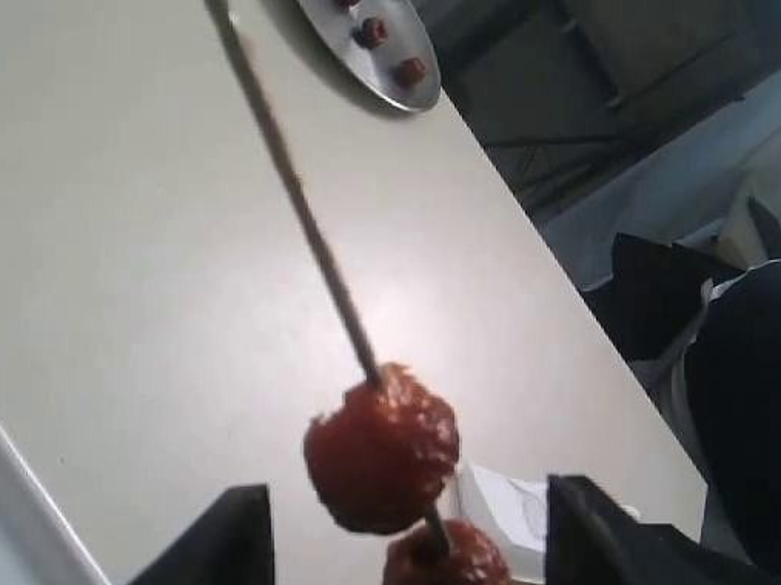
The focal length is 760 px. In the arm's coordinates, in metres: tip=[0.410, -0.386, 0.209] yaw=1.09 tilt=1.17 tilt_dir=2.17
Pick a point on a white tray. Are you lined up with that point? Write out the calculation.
White tray: at (2, 574)
Going straight down, the gripper lands at: (408, 535)
Error right in the image ~ 0.025 m, after correcting for the viewing angle (in raw pixels, the point is left of the landing spot)
Error up in the image ~ 0.042 m, after correcting for the viewing angle (in raw pixels, the point is below the landing spot)
Image right, in the arm's axes = (cos(yaw), sin(yaw)) = (cos(1.09), sin(1.09)) = (0.462, 0.887)
Image up, in the arm's axes = (-sin(yaw), cos(yaw)) = (-0.887, 0.462)
Move = error right * image right + error up * image up = 0.025 * (0.462, 0.887) + 0.042 * (-0.887, 0.462) = (-0.026, 0.042) m
Goal = tip + move = (0.410, -0.386) + (-0.026, 0.042) = (0.384, -0.344) m
Length of the move = sqrt((-0.026)**2 + 0.042**2) = 0.049 m
Lined up (within 0.02 m)? 0.049 >= 0.02, so no
